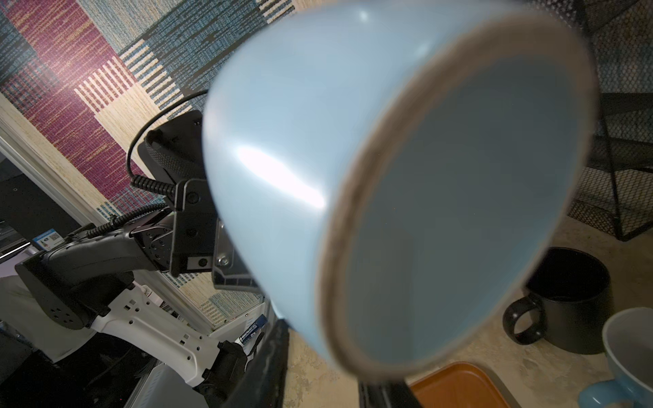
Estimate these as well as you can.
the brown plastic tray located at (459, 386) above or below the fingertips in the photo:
below
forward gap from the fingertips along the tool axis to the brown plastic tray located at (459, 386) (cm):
11.6
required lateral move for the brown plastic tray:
right
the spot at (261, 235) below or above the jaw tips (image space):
above
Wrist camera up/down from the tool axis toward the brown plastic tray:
down
